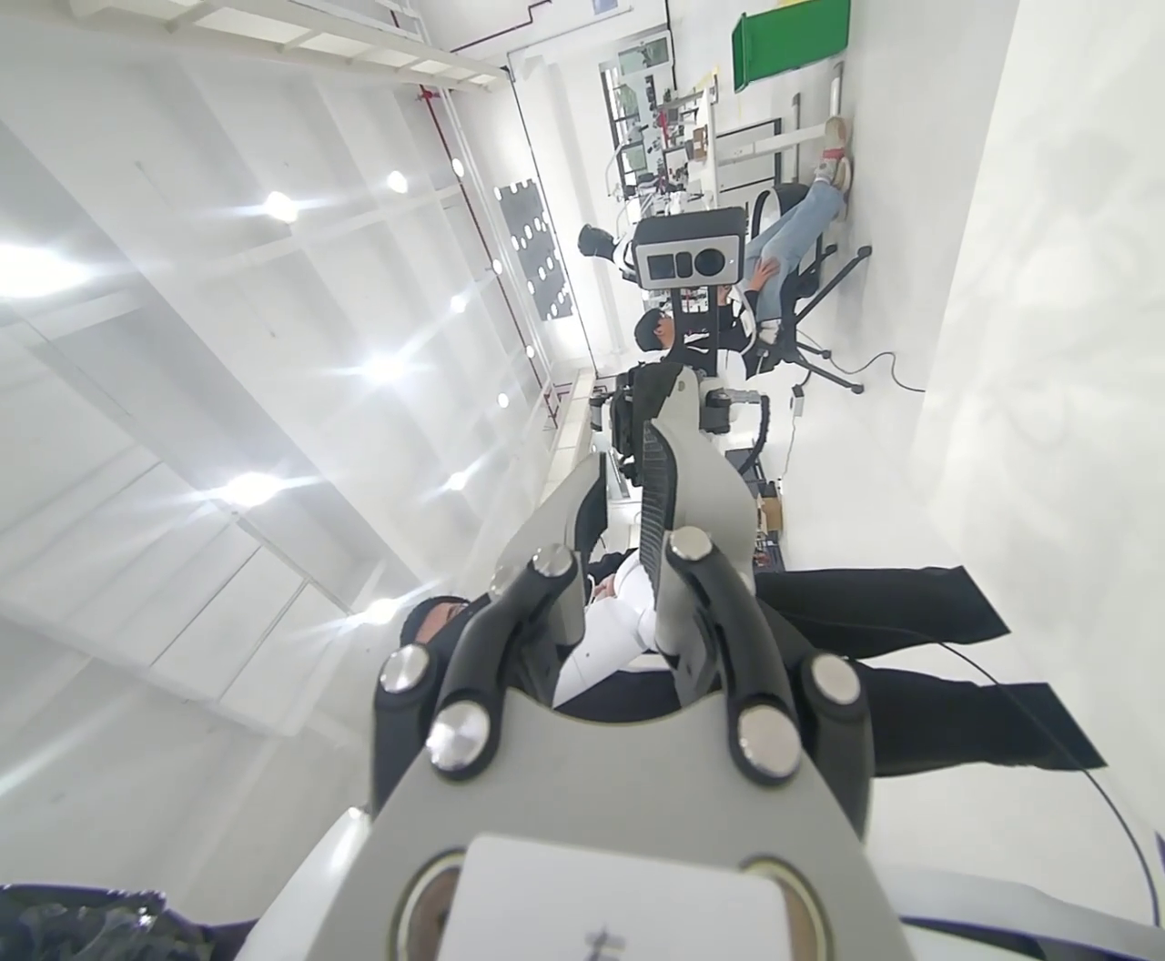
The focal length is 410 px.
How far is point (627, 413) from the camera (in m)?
0.194
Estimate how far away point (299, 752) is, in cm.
341.2
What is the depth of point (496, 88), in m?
5.427
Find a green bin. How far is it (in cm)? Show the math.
Location: (786, 38)
Endpoints: (733, 54), (848, 27)
Size in pixels = √((848 − 733)² + (54 − 27)²) = 118 px
True size ≈ 48.7 cm
Distance from the camera = focal length × true size / size in pixels = 410 × 48.7 / 118 = 169.2 cm
